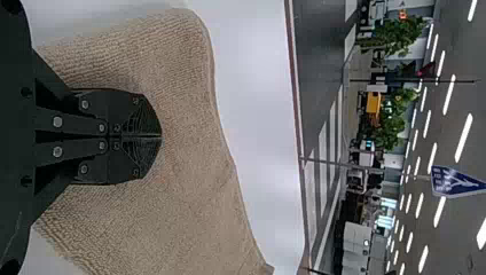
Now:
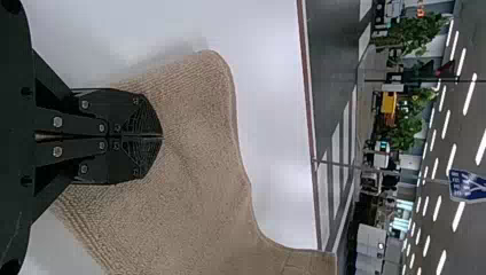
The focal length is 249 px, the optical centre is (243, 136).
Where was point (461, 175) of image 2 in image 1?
[442, 171]
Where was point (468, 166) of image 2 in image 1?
[448, 164]
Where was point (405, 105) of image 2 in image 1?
[388, 106]
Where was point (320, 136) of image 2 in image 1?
[307, 136]
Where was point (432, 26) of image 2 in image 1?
[414, 29]
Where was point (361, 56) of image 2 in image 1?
[347, 57]
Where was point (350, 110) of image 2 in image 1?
[336, 110]
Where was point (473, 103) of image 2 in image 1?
[452, 103]
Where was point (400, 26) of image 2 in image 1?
[384, 28]
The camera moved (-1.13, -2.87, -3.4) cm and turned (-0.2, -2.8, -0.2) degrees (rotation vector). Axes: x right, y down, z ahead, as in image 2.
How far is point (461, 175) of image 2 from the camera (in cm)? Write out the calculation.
Same point in image 1: (442, 171)
Lens distortion: small
With the camera's turn undone = (442, 171) rotated by (0.2, 2.8, 0.2) degrees = (463, 172)
Disparity in y = 172 - 175 = -3 px, too small to triangulate
Depth by eye ≈ 272.5 cm
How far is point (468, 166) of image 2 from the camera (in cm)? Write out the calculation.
Same point in image 1: (448, 164)
Lens distortion: small
With the camera's turn undone = (448, 164) rotated by (0.2, 2.8, 0.2) degrees = (469, 165)
Disparity in x = 469 - 468 = 1 px, too small to triangulate
Depth by eye ≈ 592.1 cm
